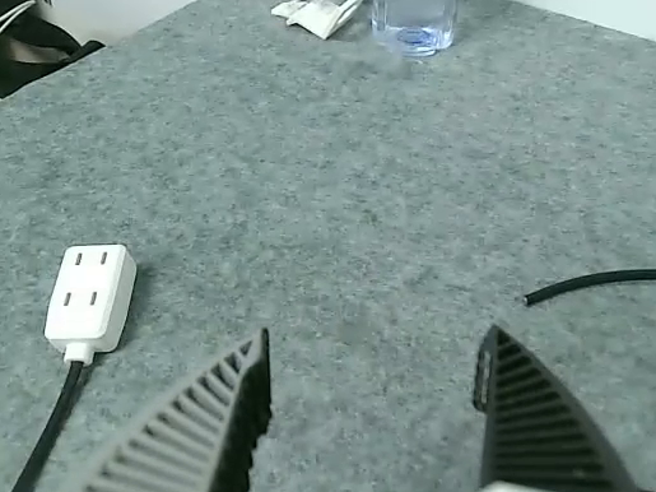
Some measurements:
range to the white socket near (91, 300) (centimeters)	26
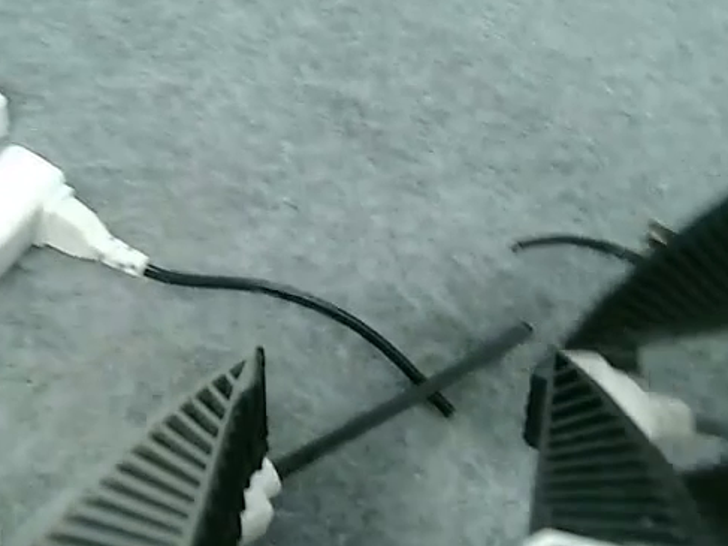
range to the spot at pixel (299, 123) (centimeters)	32
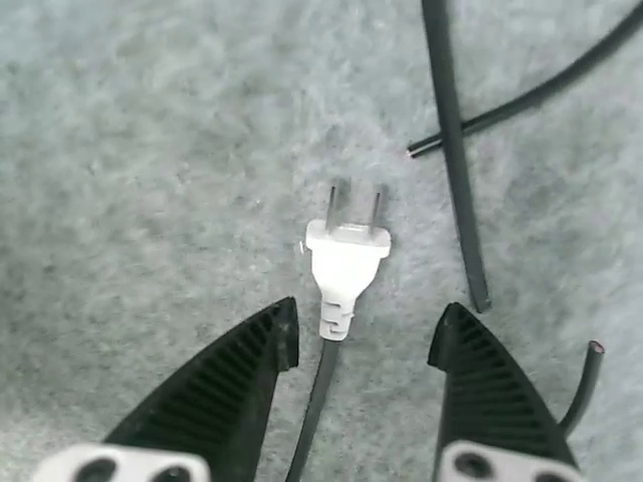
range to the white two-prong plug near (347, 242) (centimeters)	13
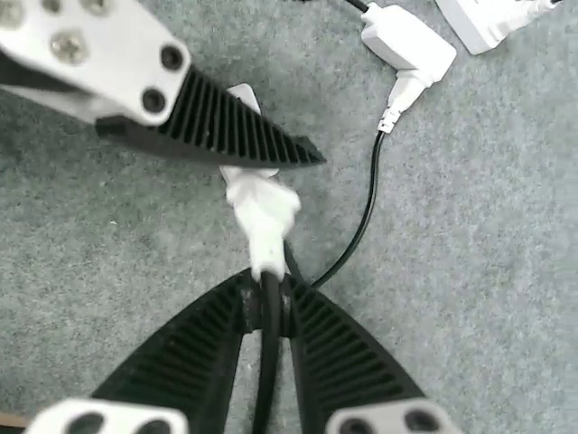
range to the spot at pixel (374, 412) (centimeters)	7
